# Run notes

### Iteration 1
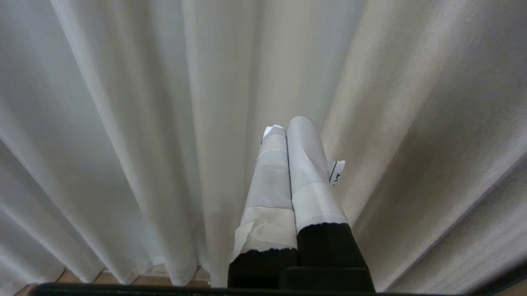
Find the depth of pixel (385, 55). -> Its depth is about 8.8 inches.
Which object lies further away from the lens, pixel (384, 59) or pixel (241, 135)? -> Pixel (241, 135), it's more distant.
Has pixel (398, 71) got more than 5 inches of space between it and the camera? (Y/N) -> Y
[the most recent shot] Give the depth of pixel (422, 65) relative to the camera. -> I'd estimate 8.7 inches.

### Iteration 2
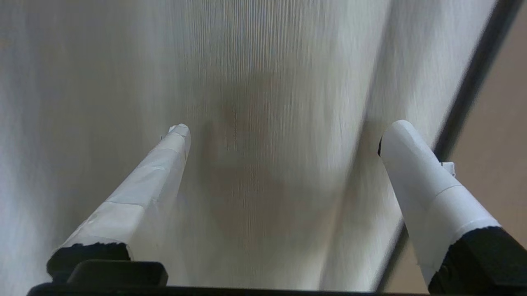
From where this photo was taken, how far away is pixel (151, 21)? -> Maybe 5.2 inches.
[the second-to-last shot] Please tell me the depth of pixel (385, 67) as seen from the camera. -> Pixel (385, 67) sits about 9.0 inches away.
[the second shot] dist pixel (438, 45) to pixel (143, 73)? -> That's roughly 5.8 inches.
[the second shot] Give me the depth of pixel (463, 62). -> It's roughly 5.0 inches from the lens.
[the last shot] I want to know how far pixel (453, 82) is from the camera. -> Roughly 5.2 inches.
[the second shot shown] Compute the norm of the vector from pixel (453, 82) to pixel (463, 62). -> Straight line: 0.4 inches.
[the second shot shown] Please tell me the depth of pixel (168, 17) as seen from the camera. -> The camera is 5.1 inches from pixel (168, 17).
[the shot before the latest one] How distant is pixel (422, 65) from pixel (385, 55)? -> It's about 1.3 inches.
